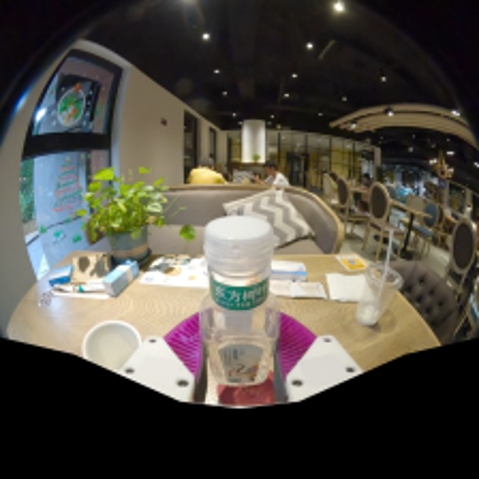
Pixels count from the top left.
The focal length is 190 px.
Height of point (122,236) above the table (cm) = 10.8
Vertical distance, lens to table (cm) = 25.8
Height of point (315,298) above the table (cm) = 0.0
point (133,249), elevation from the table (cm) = 6.3
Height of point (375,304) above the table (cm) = 5.9
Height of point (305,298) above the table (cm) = 0.0
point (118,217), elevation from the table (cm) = 16.2
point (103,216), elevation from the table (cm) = 16.7
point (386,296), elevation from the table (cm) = 7.8
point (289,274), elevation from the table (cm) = 1.9
